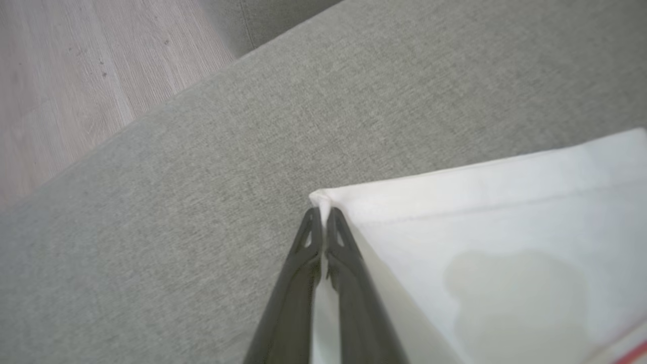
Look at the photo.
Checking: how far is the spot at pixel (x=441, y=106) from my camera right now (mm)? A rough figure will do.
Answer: 99
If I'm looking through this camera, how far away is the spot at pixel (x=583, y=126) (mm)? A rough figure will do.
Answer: 91
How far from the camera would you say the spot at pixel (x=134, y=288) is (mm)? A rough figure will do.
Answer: 104
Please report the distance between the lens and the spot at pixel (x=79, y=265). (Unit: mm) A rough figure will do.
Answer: 112
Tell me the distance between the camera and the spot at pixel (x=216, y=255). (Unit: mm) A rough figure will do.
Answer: 101
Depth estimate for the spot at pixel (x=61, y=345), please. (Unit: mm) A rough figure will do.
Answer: 109
